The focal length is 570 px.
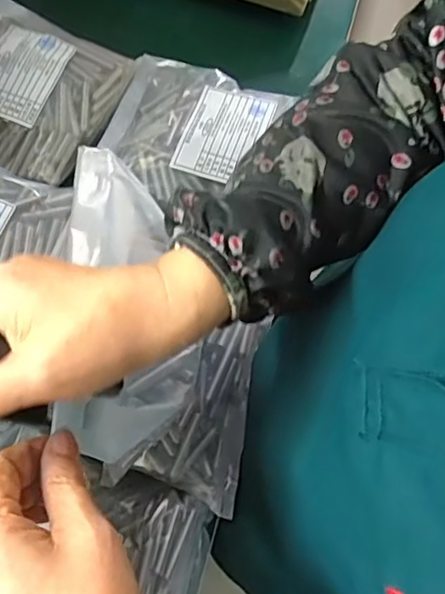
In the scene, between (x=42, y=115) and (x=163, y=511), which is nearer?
(x=163, y=511)

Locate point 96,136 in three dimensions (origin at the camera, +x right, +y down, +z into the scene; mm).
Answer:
(-118, -151, 510)

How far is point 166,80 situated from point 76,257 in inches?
11.82

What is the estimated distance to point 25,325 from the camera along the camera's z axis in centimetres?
21.8

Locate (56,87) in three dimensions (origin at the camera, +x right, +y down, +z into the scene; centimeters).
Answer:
(-15.2, -19.2, 49.0)

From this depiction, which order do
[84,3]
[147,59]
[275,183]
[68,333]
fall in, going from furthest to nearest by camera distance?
[84,3], [147,59], [275,183], [68,333]

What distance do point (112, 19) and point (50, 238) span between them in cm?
35.9

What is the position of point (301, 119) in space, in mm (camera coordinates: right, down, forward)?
(35, -82, 262)

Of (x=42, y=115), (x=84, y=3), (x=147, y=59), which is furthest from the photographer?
(x=84, y=3)

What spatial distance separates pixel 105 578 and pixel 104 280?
107 mm

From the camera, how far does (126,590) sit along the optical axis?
0.213m

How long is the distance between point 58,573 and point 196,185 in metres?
0.350

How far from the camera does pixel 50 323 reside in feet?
0.707

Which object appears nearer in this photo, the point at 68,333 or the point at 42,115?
the point at 68,333

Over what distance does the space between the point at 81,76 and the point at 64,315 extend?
0.374m

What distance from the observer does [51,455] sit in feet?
0.808

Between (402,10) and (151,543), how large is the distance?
79.72 inches

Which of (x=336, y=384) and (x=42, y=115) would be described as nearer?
(x=336, y=384)

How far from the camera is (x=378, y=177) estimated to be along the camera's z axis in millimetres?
261

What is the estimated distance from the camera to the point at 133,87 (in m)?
0.555

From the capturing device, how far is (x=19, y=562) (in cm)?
20.3

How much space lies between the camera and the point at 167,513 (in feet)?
1.350

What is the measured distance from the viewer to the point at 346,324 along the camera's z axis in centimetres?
27.8
